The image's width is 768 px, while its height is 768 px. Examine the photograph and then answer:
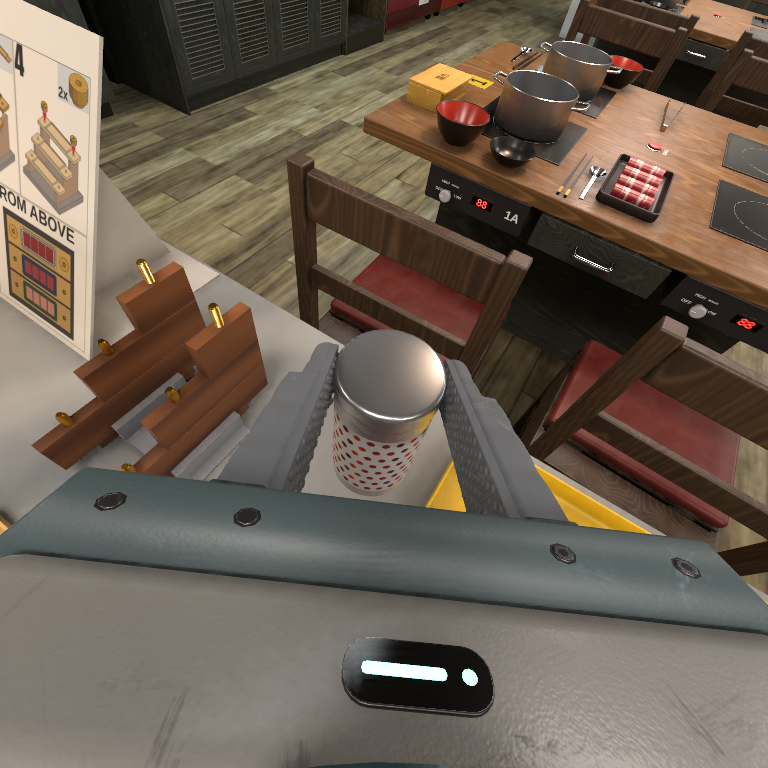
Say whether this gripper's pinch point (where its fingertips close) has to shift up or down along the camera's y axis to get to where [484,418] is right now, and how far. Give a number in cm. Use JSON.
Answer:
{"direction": "down", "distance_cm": 1.9}

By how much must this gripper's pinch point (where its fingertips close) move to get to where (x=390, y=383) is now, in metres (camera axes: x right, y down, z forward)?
(0.000, 0.006, -0.025)

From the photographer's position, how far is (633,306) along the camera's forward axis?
1.219 m

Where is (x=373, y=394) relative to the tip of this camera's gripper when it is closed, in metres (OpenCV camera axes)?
(-0.008, 0.011, -0.030)

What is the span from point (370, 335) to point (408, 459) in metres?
0.077

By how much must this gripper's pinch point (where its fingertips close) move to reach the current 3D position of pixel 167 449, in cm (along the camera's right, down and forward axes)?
(-19.1, 6.3, 12.9)

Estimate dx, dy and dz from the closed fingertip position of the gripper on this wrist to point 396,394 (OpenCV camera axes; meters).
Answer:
(0.003, 0.011, -0.028)

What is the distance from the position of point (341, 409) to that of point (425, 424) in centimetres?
4.1

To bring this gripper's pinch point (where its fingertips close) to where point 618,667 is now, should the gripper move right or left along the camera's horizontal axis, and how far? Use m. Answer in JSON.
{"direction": "right", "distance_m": 0.029}

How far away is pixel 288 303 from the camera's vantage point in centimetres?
155.0

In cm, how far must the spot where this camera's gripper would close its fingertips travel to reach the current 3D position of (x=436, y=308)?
79.7

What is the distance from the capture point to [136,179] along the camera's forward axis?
6.159ft

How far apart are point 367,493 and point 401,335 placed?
0.116 metres

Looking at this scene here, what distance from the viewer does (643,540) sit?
3.10 inches

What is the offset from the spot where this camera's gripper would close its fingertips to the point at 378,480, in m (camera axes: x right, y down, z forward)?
(-0.006, 0.065, 0.029)

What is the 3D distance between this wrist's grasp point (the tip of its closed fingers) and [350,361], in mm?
29

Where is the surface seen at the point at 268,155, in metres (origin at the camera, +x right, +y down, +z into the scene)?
(-0.638, -1.263, 2.140)

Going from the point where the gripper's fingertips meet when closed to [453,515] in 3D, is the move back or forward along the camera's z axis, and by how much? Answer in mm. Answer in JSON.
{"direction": "back", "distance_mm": 131}

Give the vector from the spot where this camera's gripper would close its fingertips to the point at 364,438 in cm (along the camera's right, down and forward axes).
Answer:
(-1.2, 3.3, -1.5)

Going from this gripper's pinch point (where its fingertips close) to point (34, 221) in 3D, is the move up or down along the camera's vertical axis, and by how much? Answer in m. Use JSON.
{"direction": "up", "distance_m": 0.161}
